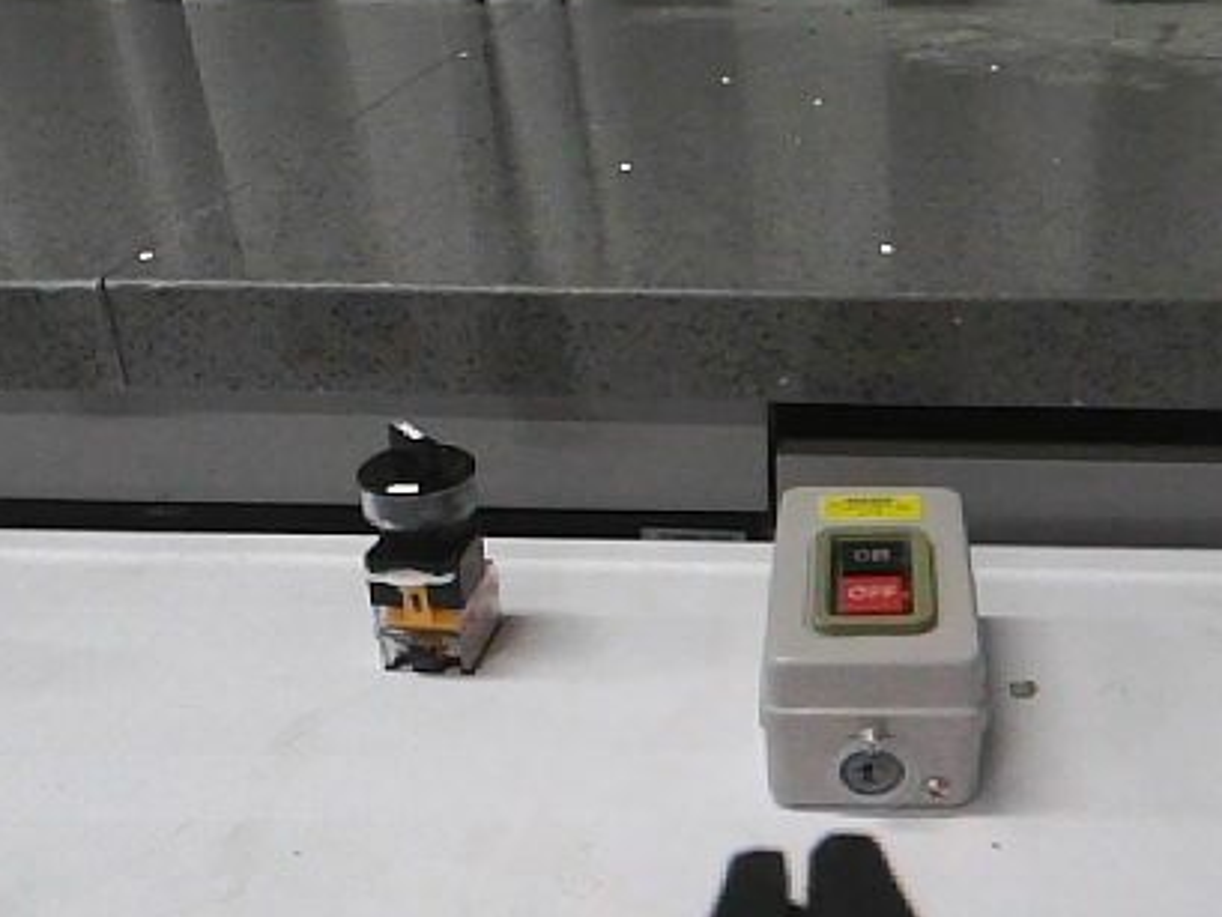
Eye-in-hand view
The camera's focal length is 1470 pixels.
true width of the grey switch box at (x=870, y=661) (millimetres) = 55
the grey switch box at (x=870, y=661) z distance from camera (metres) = 0.372
